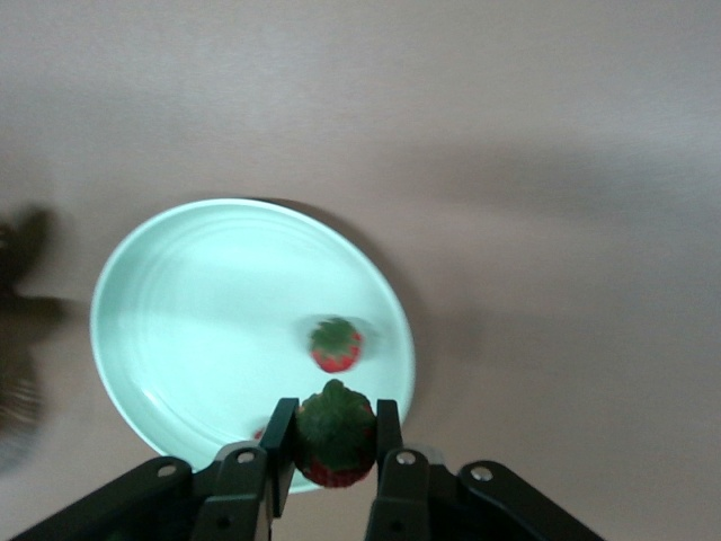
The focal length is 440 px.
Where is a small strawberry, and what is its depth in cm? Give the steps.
Position in the image: (336, 340)
Opposite edges: (317, 327), (354, 364)
Span in the image = √((354 - 317)² + (364 - 327)²) = 52 px
True span ≈ 3.1 cm
Depth = focal length × true span / span in the image = 440 × 3.1 / 52 = 26.2 cm
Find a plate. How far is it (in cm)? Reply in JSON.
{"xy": [211, 295], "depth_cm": 27.8}
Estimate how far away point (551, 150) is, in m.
0.235
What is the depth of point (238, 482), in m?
0.104
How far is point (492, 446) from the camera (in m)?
0.296
